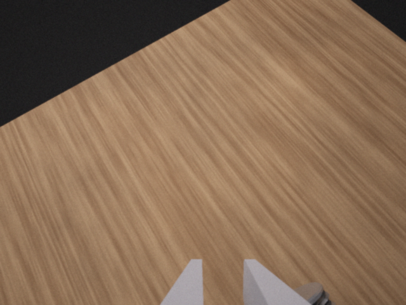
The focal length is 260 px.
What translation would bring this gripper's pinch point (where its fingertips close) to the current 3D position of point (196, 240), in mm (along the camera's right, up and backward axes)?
(-12, 4, -33)

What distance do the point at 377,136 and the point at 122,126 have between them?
15.8 cm

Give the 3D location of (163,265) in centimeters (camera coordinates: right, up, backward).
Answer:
(-2.1, -5.9, -13.6)

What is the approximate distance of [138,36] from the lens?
1.301 metres

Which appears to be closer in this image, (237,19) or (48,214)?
(48,214)

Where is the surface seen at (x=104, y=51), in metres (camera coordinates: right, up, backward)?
(-0.491, 0.504, -1.279)

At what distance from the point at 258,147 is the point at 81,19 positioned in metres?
1.558

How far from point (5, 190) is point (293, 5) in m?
0.236

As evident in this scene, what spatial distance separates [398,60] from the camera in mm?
173

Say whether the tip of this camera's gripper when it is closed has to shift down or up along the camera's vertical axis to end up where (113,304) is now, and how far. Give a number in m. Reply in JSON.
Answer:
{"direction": "down", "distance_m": 0.025}

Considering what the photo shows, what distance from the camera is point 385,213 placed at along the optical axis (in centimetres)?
13.9

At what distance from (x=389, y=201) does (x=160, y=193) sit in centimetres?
12.7

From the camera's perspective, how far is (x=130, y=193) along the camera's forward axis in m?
0.151

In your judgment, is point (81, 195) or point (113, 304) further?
point (81, 195)

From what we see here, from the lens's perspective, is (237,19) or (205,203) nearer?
(205,203)

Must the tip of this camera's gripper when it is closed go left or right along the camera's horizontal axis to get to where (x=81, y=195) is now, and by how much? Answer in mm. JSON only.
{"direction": "left", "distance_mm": 80}

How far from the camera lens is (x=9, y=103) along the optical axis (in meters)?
1.198

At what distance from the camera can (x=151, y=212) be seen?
146mm

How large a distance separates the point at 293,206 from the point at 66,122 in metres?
0.152

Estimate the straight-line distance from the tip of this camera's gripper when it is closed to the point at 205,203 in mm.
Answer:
47

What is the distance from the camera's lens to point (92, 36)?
1.319 meters

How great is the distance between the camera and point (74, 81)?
1224mm

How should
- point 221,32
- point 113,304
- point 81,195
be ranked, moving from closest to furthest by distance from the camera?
point 113,304 → point 81,195 → point 221,32

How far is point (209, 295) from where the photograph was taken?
130 millimetres

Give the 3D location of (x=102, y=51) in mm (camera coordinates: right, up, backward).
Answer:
(-501, 504, -1280)

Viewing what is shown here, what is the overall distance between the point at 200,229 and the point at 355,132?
0.360ft

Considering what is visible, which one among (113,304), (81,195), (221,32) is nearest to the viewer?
(113,304)
